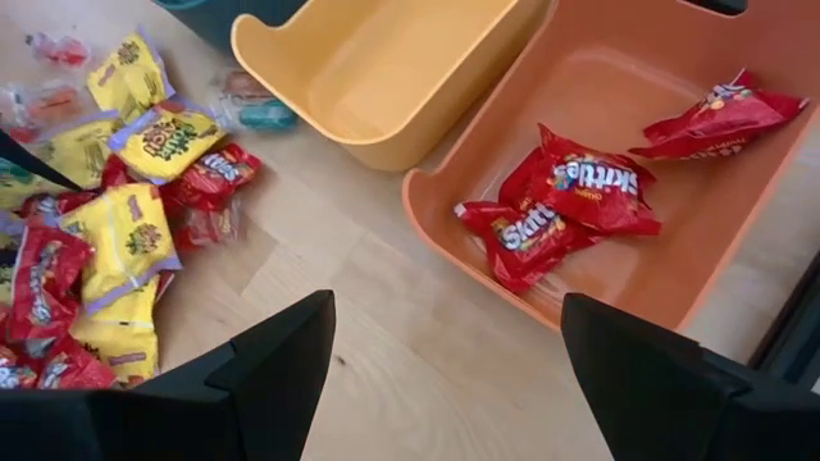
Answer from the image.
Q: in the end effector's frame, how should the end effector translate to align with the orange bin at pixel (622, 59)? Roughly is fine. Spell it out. Right thirteen centimetres, then up seven centimetres.
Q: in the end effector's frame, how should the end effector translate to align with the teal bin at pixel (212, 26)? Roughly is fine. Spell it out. Left sixteen centimetres, then up nine centimetres.
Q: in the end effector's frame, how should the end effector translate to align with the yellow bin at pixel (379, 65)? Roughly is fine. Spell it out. Left four centimetres, then up six centimetres.
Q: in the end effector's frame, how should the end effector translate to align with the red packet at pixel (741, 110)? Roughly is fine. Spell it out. Right sixteen centimetres, then up four centimetres.
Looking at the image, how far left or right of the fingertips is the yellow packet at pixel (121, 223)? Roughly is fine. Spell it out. Left twenty-two centimetres.
